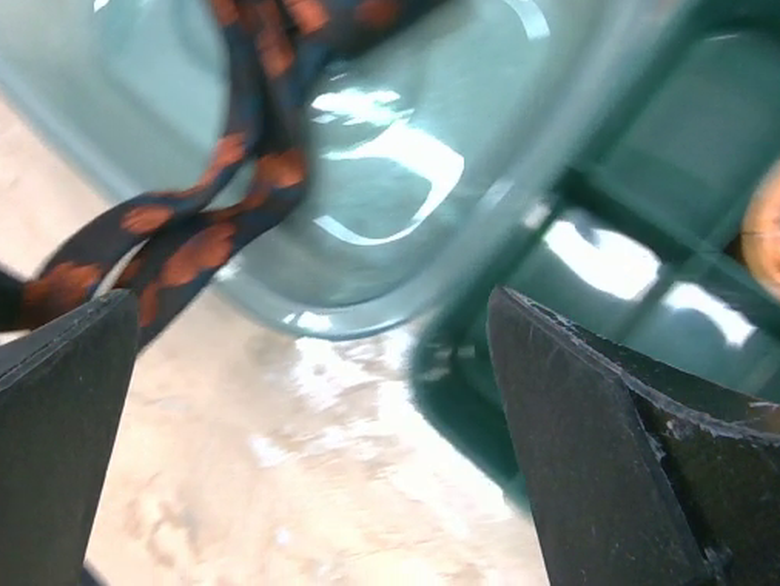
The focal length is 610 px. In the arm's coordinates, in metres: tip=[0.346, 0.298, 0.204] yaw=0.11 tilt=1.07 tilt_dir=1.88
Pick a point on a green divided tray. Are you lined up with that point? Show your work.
Green divided tray: at (623, 250)
Where the gripper would land, going straight down: (403, 307)
Offset right in the image: about 0.094 m
Offset up in the image: about 0.027 m
Image right, in the arm's axes = (cos(yaw), sin(yaw)) = (cos(0.11), sin(0.11)) = (0.994, 0.110)
Image up, in the arm's axes = (-sin(yaw), cos(yaw)) = (-0.110, 0.994)
Move = offset right * image right + offset up * image up = 0.094 * (0.994, 0.110) + 0.027 * (-0.110, 0.994) = (0.090, 0.037) m
Goal = tip + move = (0.346, 0.298) + (0.090, 0.037) = (0.436, 0.335) m
Length of the move = sqrt(0.090^2 + 0.037^2) = 0.097 m
Lined up (within 0.02 m)? 0.097 >= 0.02, so no
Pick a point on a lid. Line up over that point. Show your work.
Lid: at (449, 127)
Where the gripper would land, going straight down: (403, 307)
Offset right in the image: about 0.012 m
Offset up in the image: about 0.097 m
Image right, in the arm's axes = (cos(yaw), sin(yaw)) = (cos(0.11), sin(0.11)) = (0.994, 0.110)
Image up, in the arm's axes = (-sin(yaw), cos(yaw)) = (-0.110, 0.994)
Move = offset right * image right + offset up * image up = 0.012 * (0.994, 0.110) + 0.097 * (-0.110, 0.994) = (0.001, 0.098) m
Goal = tip + move = (0.346, 0.298) + (0.001, 0.098) = (0.347, 0.396) m
Length of the move = sqrt(0.001^2 + 0.098^2) = 0.098 m
Lined up already (within 0.02 m)? 0.098 >= 0.02, so no
